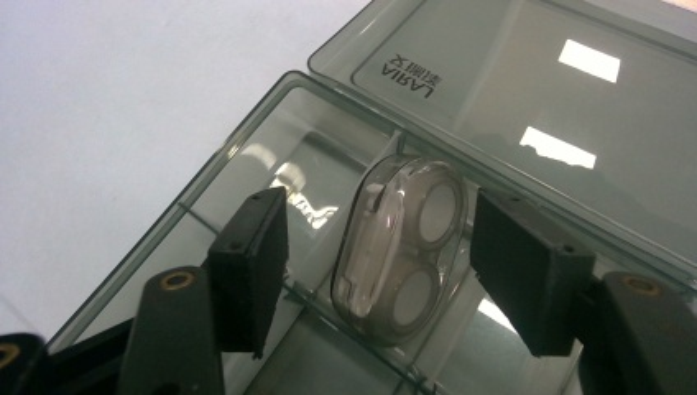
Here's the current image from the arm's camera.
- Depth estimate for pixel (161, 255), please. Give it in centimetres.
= 15.8
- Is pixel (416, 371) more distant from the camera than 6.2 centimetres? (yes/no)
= yes
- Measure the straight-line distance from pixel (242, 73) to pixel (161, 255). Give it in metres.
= 0.099
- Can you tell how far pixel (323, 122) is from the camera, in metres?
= 0.171
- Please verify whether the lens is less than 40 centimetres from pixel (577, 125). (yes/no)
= yes
